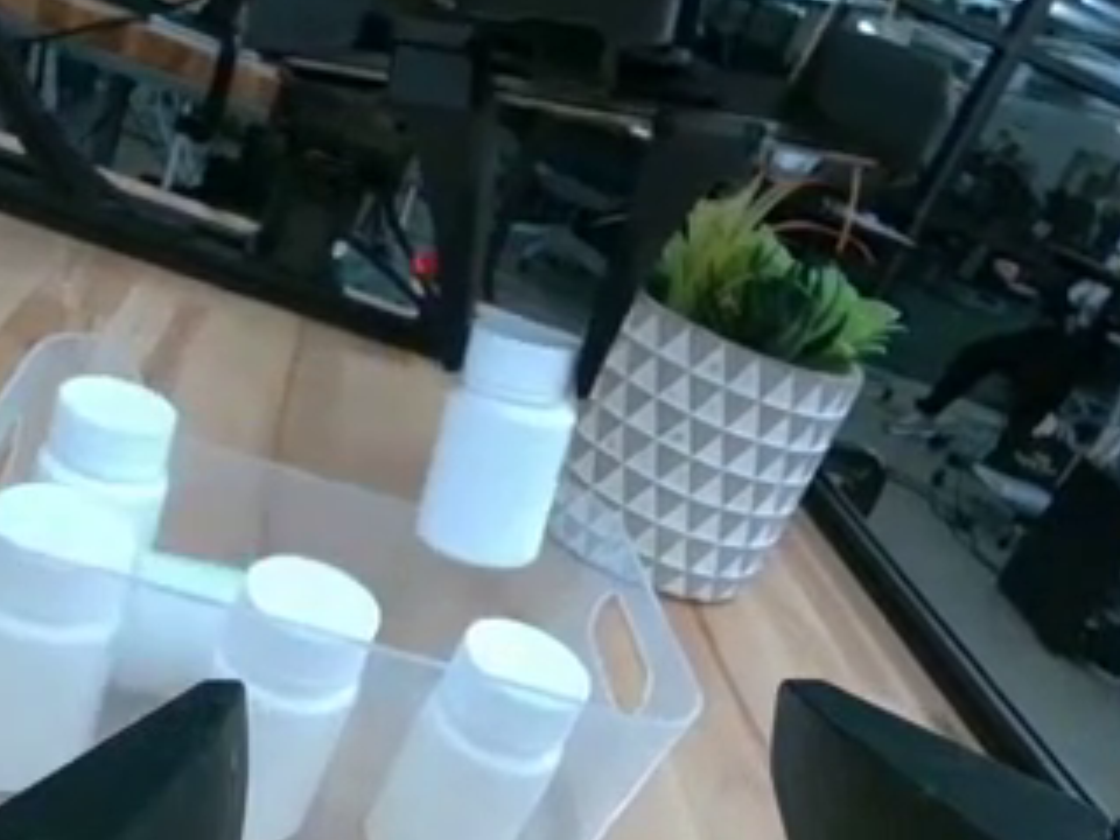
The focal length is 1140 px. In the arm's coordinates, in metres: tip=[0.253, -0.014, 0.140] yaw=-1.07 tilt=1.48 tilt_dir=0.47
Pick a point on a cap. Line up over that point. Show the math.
Cap: pixel (113, 425)
Where the gripper would land: below the picture
Error right in the picture ≈ -0.082 m
Error up in the picture ≈ 0.224 m
Picture right, in the arm's axes = (cos(yaw), sin(yaw)) = (cos(-1.07), sin(-1.07)) = (0.480, -0.877)
Picture up, in the arm's axes = (-sin(yaw), cos(yaw)) = (0.877, 0.480)
Move = error right * picture right + error up * picture up = -0.082 * (0.480, -0.877) + 0.224 * (0.877, 0.480) = (0.157, 0.179) m
New position = tip + move = (0.253, -0.014) + (0.157, 0.179) = (0.410, 0.165) m
Distance to move = sqrt(0.157^2 + 0.179^2) = 0.238 m
Already lined up (within 0.02 m)? 0.238 >= 0.02, so no
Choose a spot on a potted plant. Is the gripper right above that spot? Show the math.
Potted plant: pixel (754, 337)
Where the gripper would land: below the picture
Error right in the picture ≈ 0.153 m
Error up in the picture ≈ 0.413 m
Picture right, in the arm's axes = (cos(yaw), sin(yaw)) = (cos(-1.07), sin(-1.07)) = (0.480, -0.877)
Picture up, in the arm's axes = (-sin(yaw), cos(yaw)) = (0.877, 0.480)
Move = error right * picture right + error up * picture up = 0.153 * (0.480, -0.877) + 0.413 * (0.877, 0.480) = (0.436, 0.064) m
New position = tip + move = (0.253, -0.014) + (0.436, 0.064) = (0.689, 0.050) m
Distance to move = sqrt(0.436^2 + 0.064^2) = 0.441 m
Lined up (within 0.02 m)? 0.441 >= 0.02, so no
